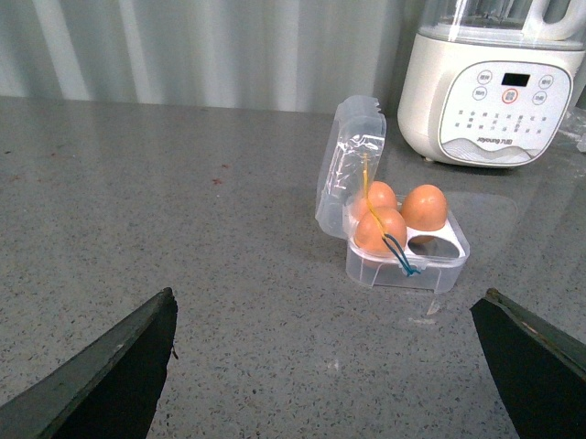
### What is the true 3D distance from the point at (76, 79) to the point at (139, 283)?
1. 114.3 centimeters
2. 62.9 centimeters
2. 62.9 centimeters

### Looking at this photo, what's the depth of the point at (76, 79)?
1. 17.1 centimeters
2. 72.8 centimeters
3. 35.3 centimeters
2. 72.8 centimeters

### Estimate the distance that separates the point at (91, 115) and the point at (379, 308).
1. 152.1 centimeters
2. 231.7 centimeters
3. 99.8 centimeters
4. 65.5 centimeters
4. 65.5 centimeters

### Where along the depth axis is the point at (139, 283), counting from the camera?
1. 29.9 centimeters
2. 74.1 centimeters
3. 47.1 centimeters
1. 29.9 centimeters

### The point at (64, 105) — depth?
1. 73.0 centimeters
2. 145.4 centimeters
1. 73.0 centimeters

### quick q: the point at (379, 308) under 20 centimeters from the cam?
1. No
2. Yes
1. No

